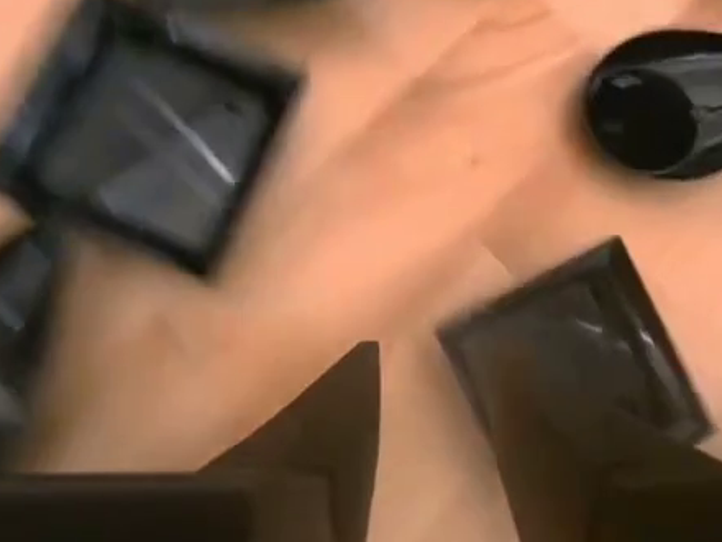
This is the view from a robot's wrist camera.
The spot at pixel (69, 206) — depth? The depth is 13.1 cm.
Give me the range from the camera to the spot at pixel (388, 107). Around 16.1 cm.
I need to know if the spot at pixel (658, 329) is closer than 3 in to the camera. no
